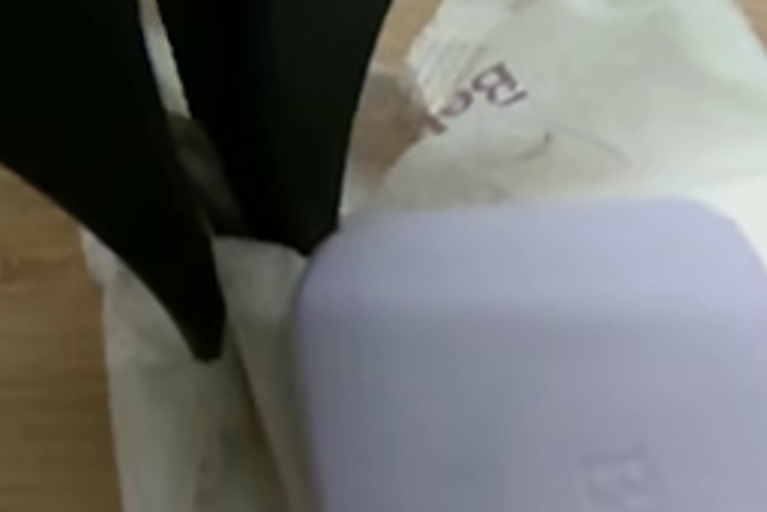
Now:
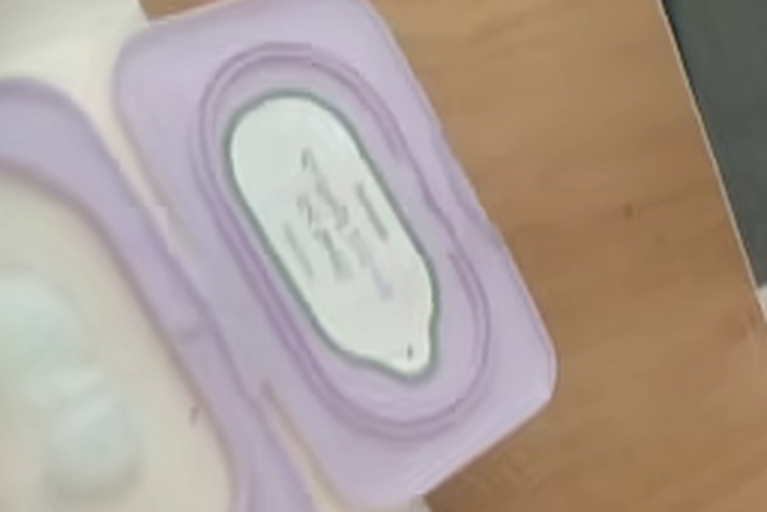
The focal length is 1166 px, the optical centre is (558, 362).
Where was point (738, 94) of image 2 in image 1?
out of view
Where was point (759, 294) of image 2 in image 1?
out of view
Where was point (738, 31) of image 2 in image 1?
out of view
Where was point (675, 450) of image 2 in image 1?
out of view
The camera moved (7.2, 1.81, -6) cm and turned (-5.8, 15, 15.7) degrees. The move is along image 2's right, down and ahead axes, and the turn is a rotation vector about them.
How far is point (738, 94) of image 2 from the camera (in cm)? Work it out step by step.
Same point in image 1: out of view, so can't triangulate
Depth by eye ~ 39.8 cm
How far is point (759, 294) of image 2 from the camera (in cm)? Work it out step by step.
Same point in image 1: out of view, so can't triangulate
Depth by eye ~ 40.8 cm
